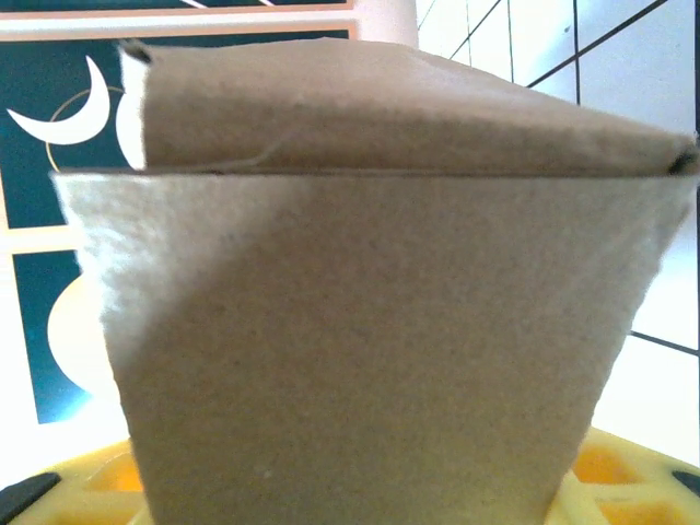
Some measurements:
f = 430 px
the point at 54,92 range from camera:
709 mm
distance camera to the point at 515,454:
57 mm
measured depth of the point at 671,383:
260 mm
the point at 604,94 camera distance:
296 mm
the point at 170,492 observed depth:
57 mm
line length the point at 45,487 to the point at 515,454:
65 mm
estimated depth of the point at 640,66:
263 mm
